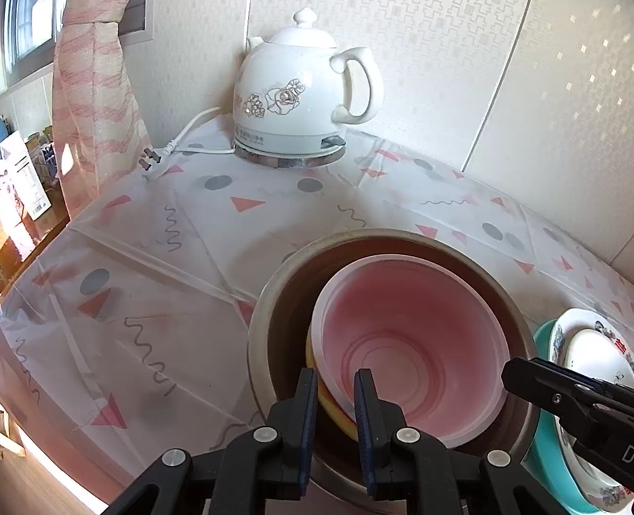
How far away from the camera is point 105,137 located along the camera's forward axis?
1.119 feet

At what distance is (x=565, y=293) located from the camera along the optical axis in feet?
0.89

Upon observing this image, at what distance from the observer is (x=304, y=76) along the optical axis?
0.28m

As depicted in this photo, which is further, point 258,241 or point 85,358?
point 258,241

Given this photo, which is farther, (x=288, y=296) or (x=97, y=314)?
(x=97, y=314)

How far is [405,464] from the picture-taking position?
2.50 inches

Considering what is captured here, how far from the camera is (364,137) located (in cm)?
44.1

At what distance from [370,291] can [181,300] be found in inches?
5.37

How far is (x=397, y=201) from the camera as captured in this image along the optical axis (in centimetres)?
32.8

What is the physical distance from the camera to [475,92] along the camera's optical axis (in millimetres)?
346

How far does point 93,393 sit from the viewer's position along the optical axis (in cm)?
14.2

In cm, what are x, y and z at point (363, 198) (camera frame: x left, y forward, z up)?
(-5.1, 32.2, 6.6)

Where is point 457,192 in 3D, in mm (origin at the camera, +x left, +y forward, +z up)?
(-192, 375, 95)

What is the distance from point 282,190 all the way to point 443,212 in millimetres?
187

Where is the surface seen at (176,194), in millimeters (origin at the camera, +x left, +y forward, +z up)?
(152, 294, 72)

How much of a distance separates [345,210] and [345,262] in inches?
4.72

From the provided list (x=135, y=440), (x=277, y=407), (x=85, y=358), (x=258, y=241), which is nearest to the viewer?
(x=277, y=407)

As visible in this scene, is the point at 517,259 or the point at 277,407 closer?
the point at 277,407

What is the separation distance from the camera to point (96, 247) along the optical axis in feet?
0.76

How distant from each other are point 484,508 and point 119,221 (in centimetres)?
34.3

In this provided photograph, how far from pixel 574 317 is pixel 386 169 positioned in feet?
0.94

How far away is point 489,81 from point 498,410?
1.402 feet

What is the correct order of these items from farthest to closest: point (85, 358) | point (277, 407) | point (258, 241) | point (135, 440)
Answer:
point (258, 241), point (85, 358), point (135, 440), point (277, 407)
